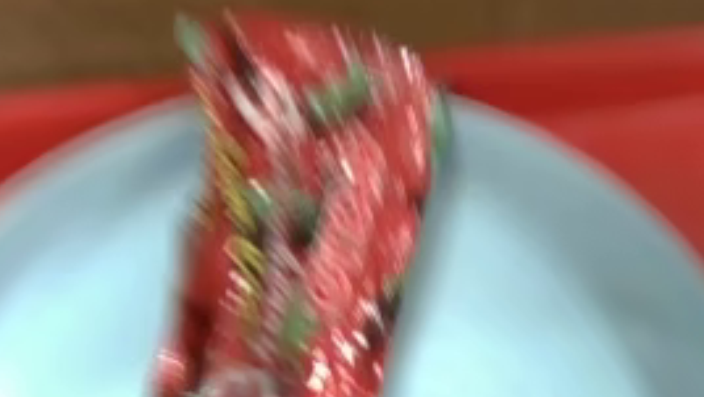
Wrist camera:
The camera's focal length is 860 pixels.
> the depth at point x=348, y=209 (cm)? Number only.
15.6
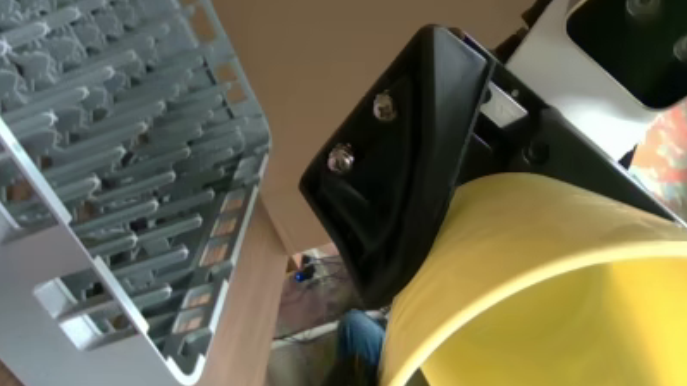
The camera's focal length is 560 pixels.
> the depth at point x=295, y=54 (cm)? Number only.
83.7
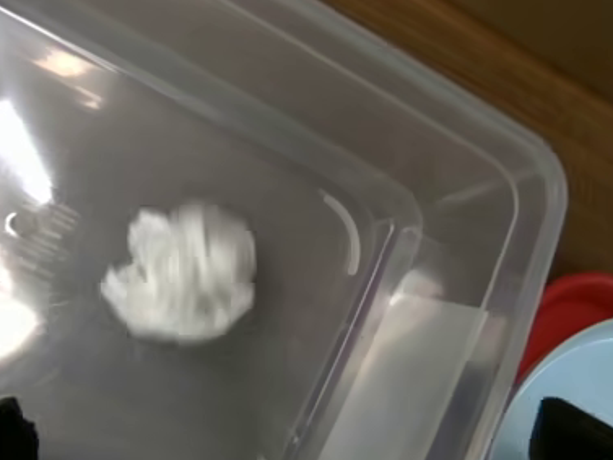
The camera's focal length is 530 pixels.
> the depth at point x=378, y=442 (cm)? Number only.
18.3
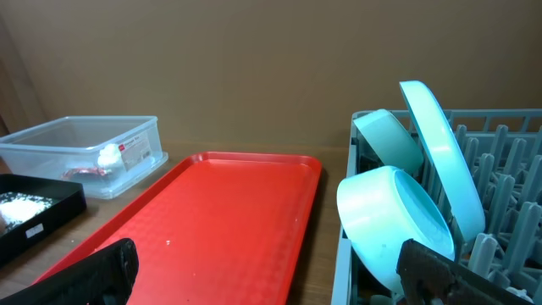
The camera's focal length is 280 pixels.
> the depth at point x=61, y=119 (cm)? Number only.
71.0
